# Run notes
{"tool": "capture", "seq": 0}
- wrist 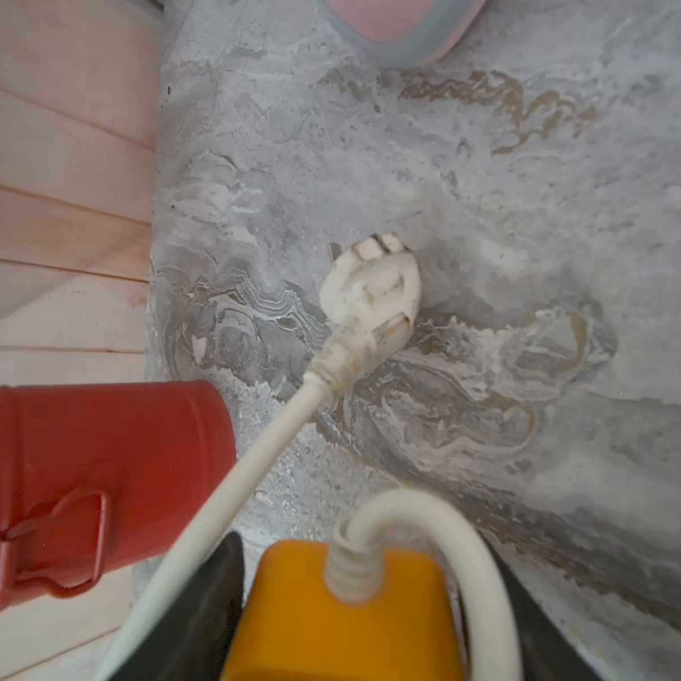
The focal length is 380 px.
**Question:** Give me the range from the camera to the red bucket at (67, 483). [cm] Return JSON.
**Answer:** {"answer_cm": 15.7}

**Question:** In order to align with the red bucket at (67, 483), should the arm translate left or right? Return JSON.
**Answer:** {"answer": "left"}

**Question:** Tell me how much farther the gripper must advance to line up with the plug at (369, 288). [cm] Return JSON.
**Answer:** {"answer_cm": 5.0}

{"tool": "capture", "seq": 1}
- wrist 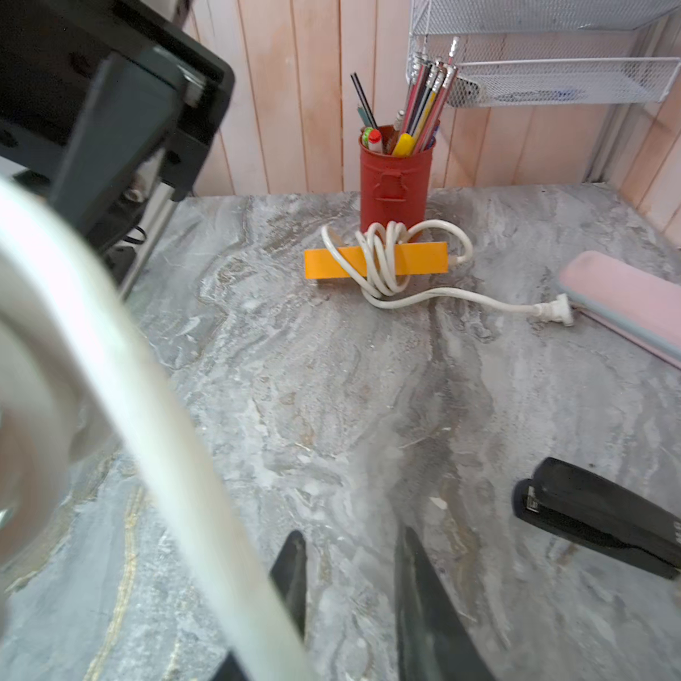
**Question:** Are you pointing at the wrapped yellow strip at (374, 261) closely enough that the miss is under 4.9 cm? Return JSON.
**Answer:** {"answer": true}

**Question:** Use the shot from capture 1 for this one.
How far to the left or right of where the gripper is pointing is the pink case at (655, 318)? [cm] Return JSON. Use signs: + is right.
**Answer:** {"right_cm": 29.1}

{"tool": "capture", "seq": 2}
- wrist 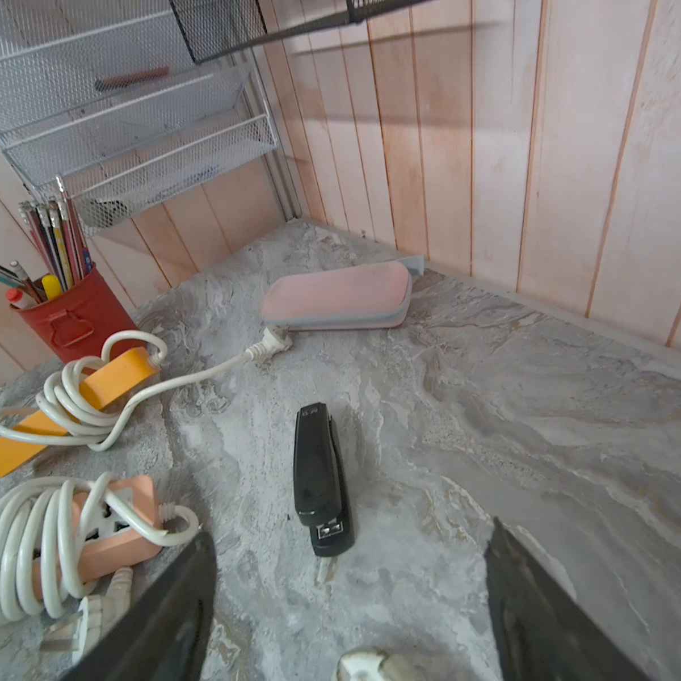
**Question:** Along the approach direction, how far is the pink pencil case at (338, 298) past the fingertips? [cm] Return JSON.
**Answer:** {"answer_cm": 32.7}

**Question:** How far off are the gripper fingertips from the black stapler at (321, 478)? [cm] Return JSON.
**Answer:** {"answer_cm": 16.2}

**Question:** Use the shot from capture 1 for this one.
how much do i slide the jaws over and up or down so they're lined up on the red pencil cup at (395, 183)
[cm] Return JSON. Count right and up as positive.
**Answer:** {"right_cm": 4.5, "up_cm": 3.7}

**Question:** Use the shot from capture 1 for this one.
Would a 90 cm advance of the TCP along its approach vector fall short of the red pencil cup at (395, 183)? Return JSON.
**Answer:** {"answer": false}

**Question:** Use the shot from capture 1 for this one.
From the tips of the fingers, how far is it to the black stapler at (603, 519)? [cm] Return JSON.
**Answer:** {"answer_cm": 23.4}

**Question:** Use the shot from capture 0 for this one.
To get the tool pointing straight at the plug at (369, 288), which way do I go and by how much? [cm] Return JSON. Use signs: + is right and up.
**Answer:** {"right_cm": 0.4, "up_cm": 4.7}

